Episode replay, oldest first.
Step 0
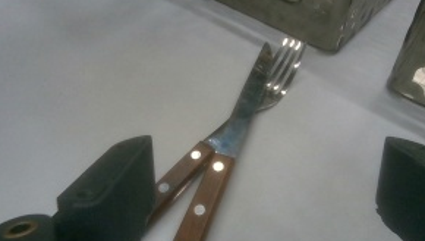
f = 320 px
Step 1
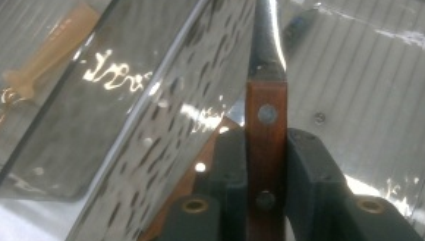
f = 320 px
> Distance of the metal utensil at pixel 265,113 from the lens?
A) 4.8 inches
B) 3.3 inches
B
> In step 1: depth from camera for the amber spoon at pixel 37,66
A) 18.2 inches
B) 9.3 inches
B
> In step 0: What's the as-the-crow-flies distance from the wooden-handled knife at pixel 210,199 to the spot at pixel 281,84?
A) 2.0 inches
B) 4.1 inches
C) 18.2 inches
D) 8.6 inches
B
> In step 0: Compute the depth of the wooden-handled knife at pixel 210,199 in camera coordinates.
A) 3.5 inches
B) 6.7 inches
B
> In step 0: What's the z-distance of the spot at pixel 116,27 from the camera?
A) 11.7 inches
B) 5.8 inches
A
